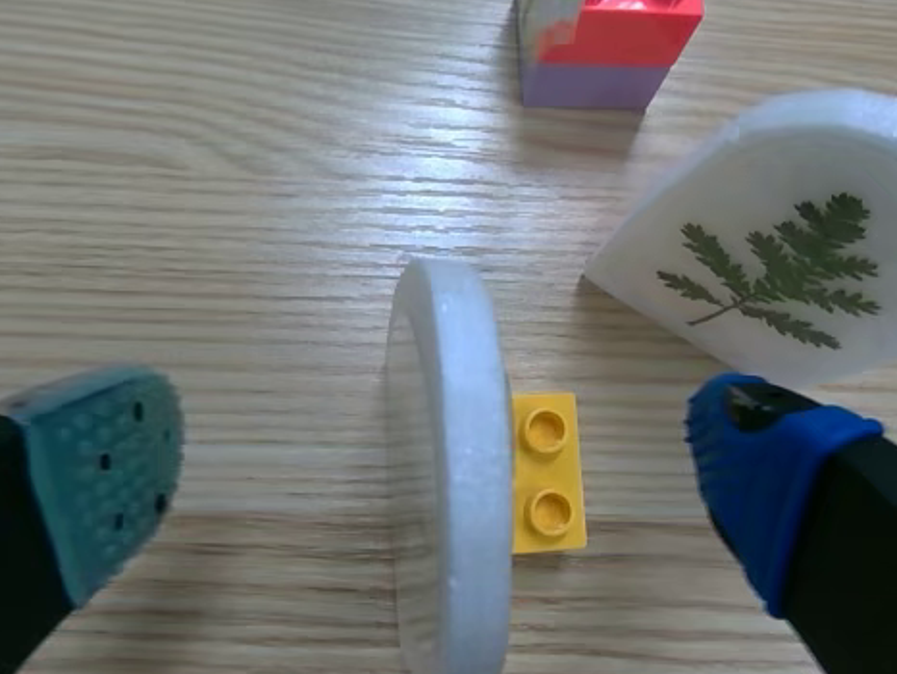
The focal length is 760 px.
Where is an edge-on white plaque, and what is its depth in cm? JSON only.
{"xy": [449, 501], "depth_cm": 9.0}
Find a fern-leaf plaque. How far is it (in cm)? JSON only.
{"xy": [820, 259], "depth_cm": 12.7}
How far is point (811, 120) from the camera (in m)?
0.103
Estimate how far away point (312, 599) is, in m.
0.164
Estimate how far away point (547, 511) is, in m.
0.155
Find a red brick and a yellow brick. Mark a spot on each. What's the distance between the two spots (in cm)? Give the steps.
Red brick: pixel (618, 8), depth ≈ 15.5 cm
Yellow brick: pixel (545, 472), depth ≈ 15.6 cm
Difference in the image plane ≈ 9.7 cm
Depth difference = 15.6 − 15.5 = 0.1 cm
Total distance = √(difference in the image plane² + depth difference²) = √(9.7² + 0.1²) = 9.7 cm
